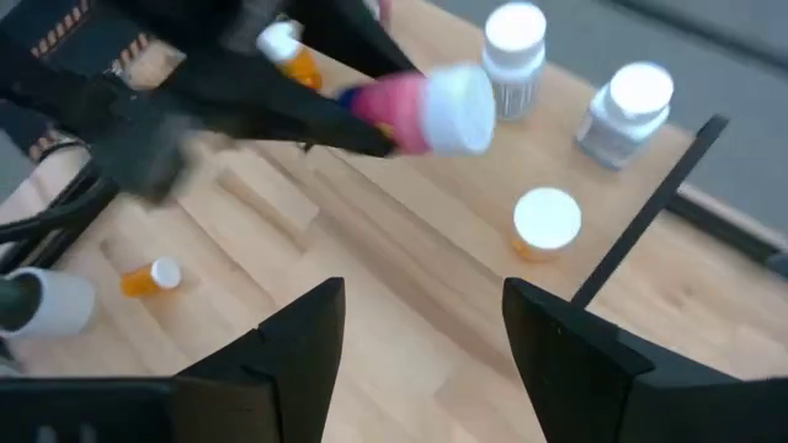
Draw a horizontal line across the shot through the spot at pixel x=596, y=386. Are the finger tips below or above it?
Above
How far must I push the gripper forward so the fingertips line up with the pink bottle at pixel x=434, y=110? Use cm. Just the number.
8.7
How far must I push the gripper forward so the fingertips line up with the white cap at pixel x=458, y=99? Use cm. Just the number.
8.3
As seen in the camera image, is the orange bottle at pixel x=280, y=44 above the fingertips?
Yes
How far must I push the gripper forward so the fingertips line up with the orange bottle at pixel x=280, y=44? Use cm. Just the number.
32.1
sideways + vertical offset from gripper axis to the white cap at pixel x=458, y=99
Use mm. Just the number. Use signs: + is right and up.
+19, +46
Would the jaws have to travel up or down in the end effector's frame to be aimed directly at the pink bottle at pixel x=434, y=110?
up
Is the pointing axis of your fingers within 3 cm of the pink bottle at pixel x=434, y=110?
No
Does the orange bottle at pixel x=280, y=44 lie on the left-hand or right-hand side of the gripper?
left
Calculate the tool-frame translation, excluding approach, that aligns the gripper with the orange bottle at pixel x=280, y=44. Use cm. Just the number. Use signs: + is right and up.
-11.6, +8.2
